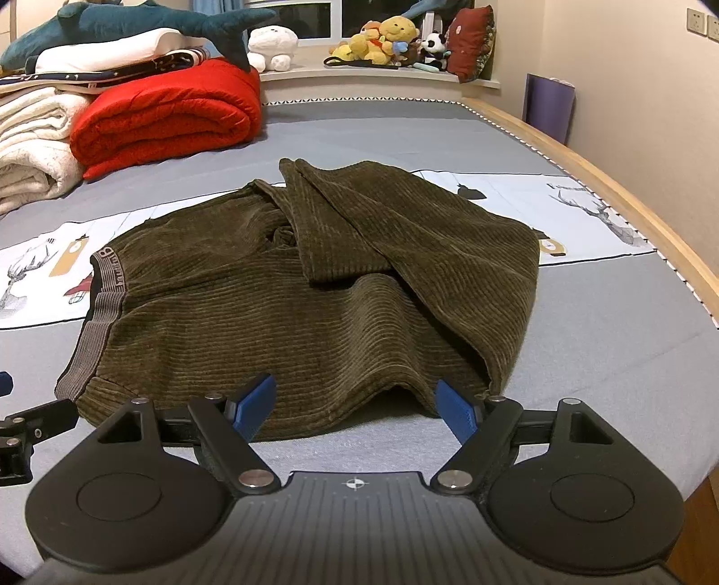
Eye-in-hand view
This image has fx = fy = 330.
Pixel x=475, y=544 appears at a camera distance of 0.039 m.
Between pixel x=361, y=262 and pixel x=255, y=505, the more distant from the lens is pixel x=361, y=262.
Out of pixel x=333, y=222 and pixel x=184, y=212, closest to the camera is pixel x=333, y=222.
